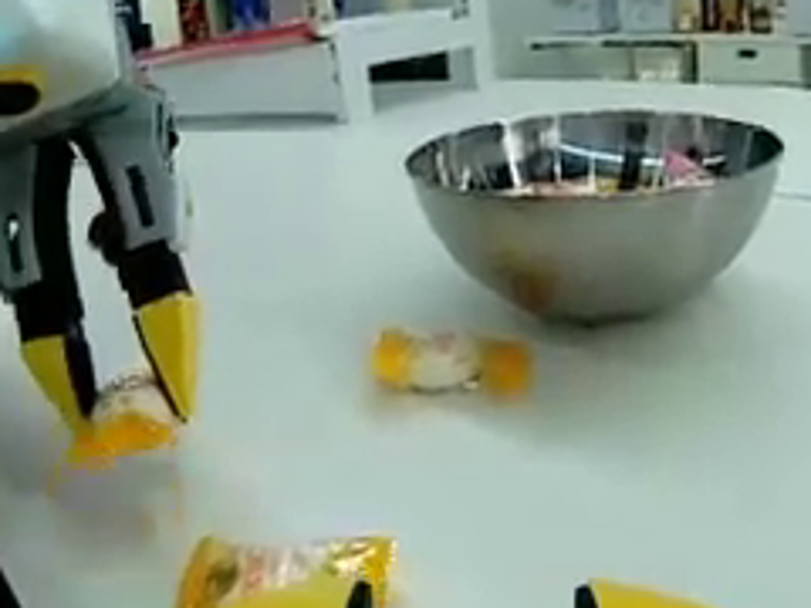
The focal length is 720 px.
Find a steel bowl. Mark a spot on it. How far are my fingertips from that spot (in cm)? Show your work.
Where the fingertips would meet: at (529, 535), depth ~ 12.8 cm
Steel bowl: at (593, 214), depth ~ 28.8 cm
Ahead = object depth - fingertip depth = 28.8 - 12.8 = 16.0 cm
Right of the fingertips ~ 3.9 cm
Down from the fingertips ~ -6.8 cm
Distance = sqrt(ahead**2 + right**2 + down**2) = sqrt(16.0**2 + 3.9**2 + (-6.8)**2) = 17.8 cm
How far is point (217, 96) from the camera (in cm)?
136.6
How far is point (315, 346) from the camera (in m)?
0.380
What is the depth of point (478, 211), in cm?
30.9
